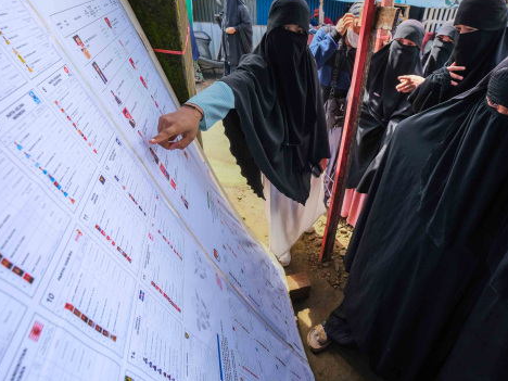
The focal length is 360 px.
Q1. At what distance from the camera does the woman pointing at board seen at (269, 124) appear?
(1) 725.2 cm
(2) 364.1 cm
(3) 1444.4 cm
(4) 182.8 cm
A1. 4

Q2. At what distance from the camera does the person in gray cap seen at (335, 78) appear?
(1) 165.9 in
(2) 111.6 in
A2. 2

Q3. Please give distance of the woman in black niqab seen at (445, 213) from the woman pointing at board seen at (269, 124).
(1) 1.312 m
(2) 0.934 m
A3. 2

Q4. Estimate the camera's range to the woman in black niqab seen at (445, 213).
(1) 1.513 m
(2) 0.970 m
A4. 1

